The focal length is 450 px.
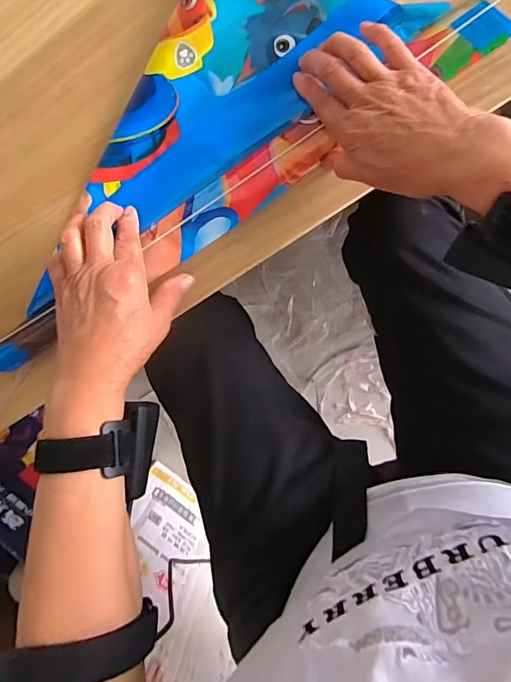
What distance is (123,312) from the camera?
33.0 cm

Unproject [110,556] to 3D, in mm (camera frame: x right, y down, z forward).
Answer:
(-91, 128, 312)

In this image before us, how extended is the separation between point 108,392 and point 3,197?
0.222m

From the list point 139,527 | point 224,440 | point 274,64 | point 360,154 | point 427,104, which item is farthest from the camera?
point 139,527

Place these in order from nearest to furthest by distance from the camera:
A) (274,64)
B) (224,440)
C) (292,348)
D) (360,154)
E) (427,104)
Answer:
(427,104) → (360,154) → (274,64) → (224,440) → (292,348)

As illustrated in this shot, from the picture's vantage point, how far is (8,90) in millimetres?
371

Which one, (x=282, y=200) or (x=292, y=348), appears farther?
(x=292, y=348)

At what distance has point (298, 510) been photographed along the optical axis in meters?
0.426

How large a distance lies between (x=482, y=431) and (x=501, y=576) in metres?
0.191

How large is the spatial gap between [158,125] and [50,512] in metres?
0.298

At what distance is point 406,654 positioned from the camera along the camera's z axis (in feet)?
0.694

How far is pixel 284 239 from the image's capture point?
0.379 meters

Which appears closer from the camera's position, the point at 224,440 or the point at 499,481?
the point at 499,481

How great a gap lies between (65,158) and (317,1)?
0.258 m

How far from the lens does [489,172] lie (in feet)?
0.818

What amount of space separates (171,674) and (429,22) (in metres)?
0.803

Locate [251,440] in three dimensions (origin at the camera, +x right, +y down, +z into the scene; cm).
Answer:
(-0.4, 8.3, 43.1)

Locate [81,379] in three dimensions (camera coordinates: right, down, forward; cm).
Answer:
(-12.0, 2.1, 31.9)

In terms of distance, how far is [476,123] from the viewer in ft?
0.829

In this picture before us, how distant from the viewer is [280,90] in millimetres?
343

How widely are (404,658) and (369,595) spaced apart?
0.033m

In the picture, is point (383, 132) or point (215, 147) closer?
point (383, 132)

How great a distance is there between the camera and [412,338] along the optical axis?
415 mm
